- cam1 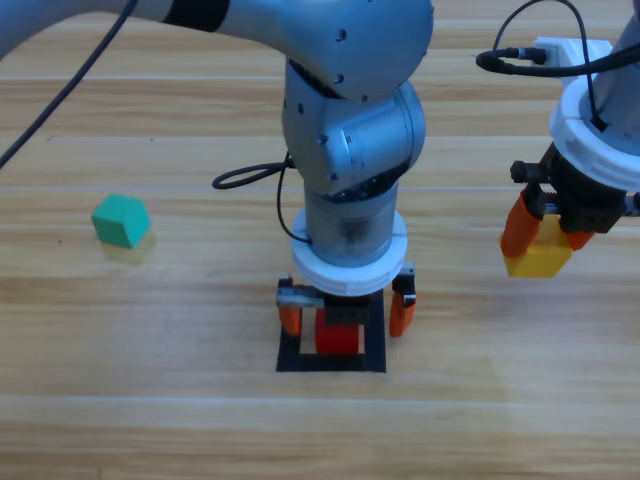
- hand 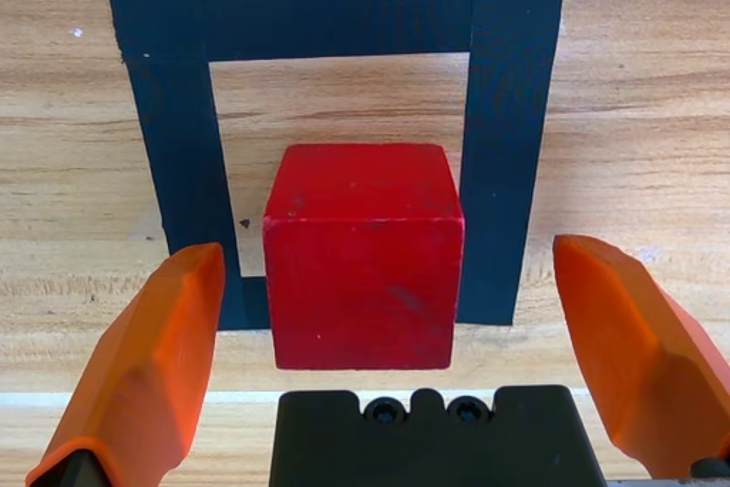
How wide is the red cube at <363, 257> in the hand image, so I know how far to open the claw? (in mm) 38 mm
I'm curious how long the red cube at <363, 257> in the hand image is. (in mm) 54 mm
